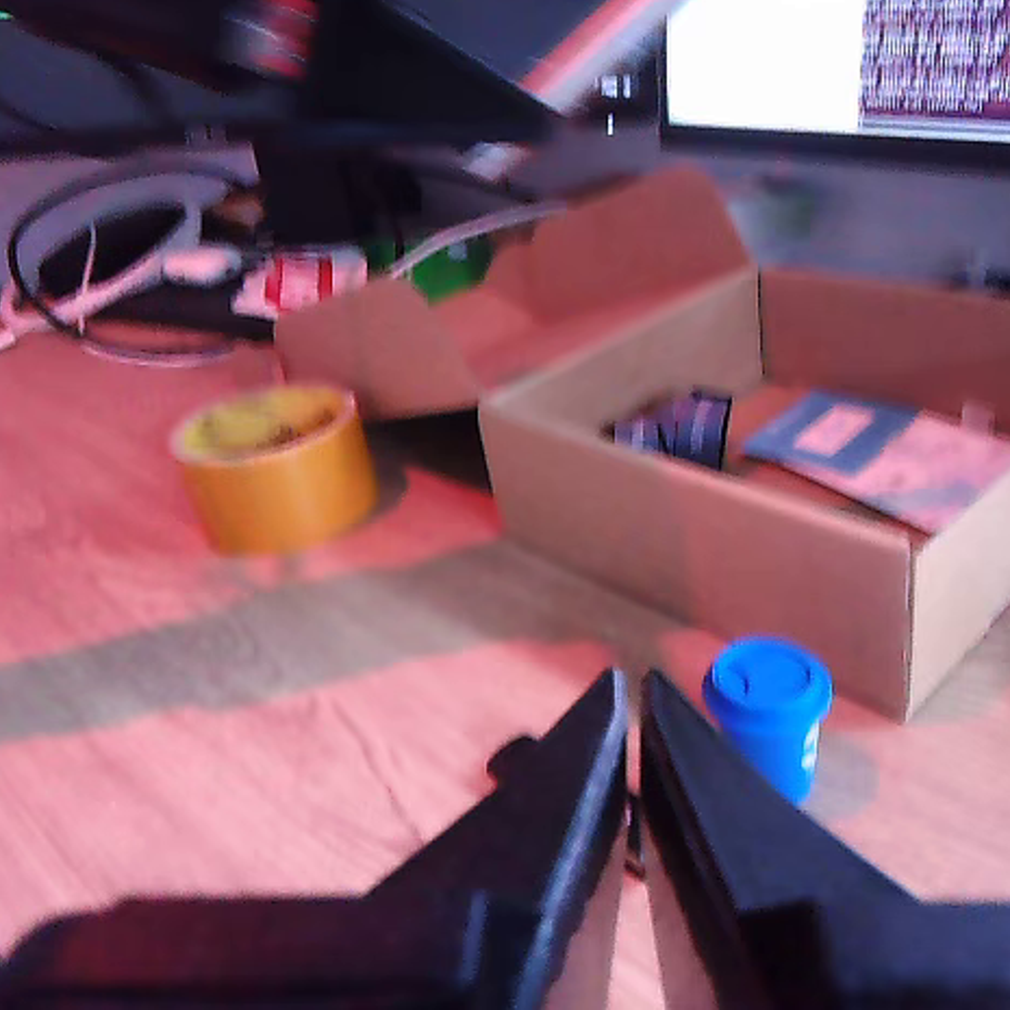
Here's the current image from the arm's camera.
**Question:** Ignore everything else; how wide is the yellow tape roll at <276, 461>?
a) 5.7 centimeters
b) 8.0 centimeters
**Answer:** b

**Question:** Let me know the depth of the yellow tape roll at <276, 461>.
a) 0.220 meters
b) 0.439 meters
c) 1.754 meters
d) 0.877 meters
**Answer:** b

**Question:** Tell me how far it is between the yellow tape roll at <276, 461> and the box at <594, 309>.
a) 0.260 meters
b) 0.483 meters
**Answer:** a

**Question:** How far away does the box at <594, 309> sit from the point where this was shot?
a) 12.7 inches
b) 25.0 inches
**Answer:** b

